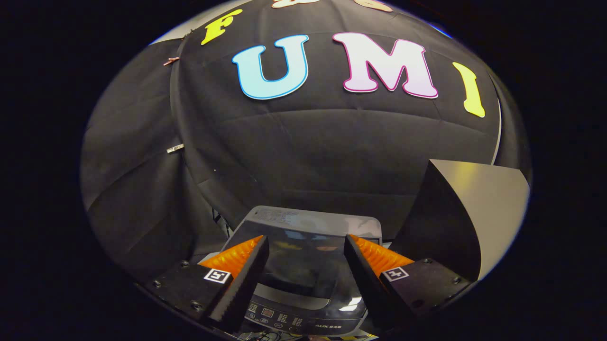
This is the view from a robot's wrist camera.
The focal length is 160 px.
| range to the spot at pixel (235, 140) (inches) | 25.0 |
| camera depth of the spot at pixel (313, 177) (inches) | 25.3 |
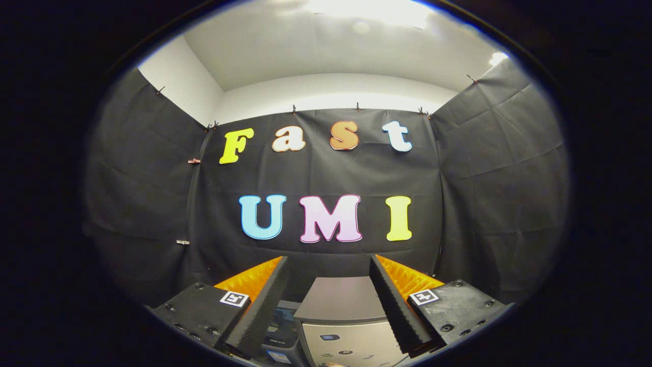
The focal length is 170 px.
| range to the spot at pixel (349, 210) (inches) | 37.0 |
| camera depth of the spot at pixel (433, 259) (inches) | 32.2 |
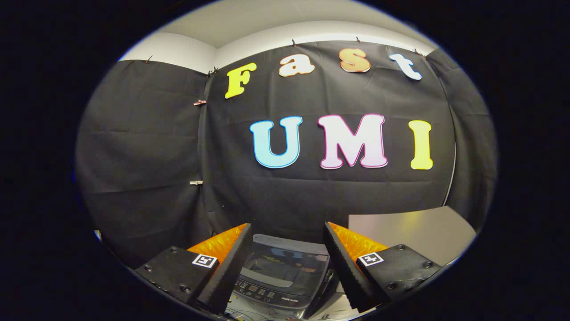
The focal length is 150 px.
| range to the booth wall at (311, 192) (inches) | 30.3 |
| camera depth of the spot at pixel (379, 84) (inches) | 22.8 |
